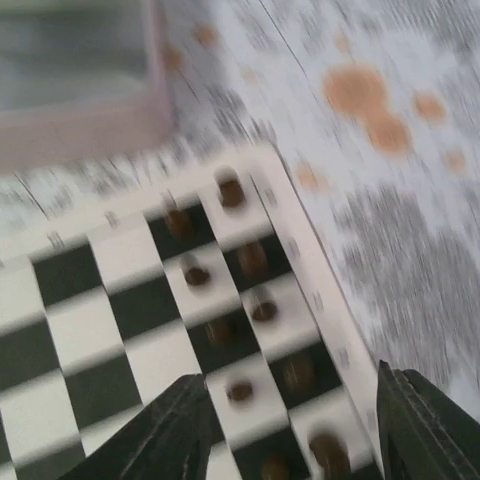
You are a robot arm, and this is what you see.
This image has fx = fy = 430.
Tell me how much farther the gripper must advance to line up with the board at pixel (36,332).
Answer:
Estimated 0.130 m.
For alignment with the board, would you move the gripper left or right?
Answer:
Left, I think.
